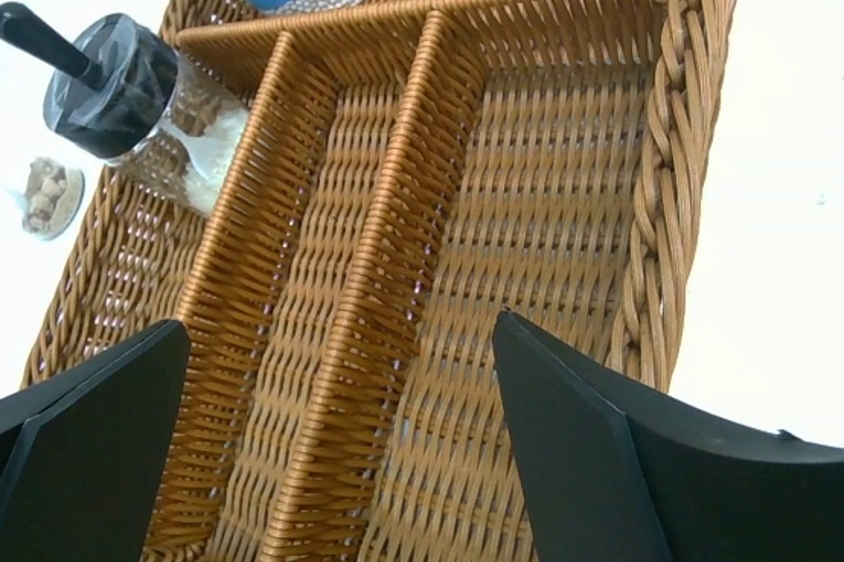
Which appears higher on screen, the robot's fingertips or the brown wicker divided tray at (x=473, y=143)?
In the image, the brown wicker divided tray at (x=473, y=143) appears higher than the robot's fingertips.
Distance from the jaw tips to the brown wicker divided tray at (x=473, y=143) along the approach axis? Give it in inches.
5.1 inches or so.
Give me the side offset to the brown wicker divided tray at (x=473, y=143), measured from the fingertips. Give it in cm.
Looks like 5.7 centimeters right.
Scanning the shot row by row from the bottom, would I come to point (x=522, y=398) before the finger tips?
Yes.
